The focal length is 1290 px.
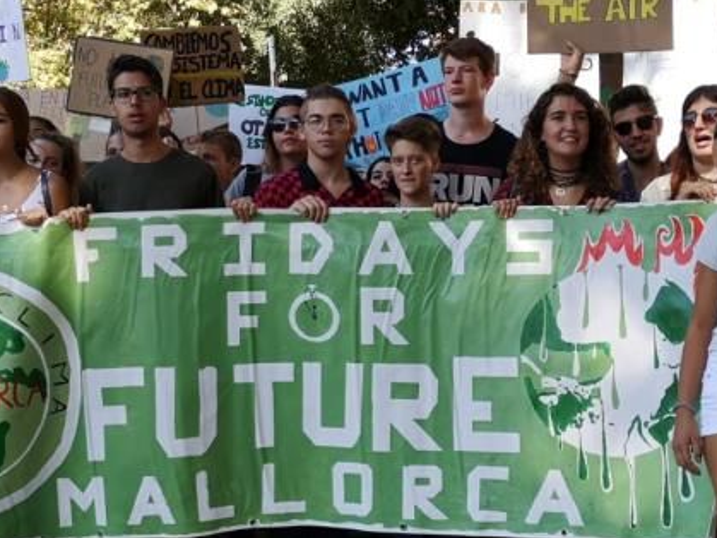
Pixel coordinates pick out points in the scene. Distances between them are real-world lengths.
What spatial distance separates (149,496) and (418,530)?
38.2 inches

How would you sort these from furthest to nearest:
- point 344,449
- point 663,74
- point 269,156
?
point 663,74 > point 269,156 > point 344,449

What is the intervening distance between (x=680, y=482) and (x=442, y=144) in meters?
1.74

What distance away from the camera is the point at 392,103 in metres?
9.38

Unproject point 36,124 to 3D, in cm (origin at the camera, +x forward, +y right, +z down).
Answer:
(620, -152, -68)

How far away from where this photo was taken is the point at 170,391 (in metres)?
4.66

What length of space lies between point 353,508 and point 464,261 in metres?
0.98

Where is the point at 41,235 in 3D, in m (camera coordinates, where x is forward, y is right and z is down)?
(4.68, -1.14, -0.12)

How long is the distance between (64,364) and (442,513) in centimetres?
146

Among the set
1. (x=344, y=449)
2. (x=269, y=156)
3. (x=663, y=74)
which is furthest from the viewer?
(x=663, y=74)

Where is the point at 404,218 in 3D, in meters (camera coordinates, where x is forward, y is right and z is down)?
(4.68, 0.17, -0.18)

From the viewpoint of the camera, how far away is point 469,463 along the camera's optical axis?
457cm

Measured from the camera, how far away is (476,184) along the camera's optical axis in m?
5.21

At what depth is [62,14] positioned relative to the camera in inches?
898

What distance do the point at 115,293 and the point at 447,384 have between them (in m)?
1.24

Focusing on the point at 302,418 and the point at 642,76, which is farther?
the point at 642,76

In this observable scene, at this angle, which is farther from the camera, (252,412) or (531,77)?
(531,77)

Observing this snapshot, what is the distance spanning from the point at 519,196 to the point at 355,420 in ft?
3.33

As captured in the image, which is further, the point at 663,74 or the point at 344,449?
the point at 663,74

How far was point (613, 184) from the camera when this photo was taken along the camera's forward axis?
4.73 metres

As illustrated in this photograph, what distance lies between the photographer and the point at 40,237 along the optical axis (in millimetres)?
4685

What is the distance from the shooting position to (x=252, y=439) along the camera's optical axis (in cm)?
471

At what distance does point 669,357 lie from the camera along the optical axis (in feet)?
14.5
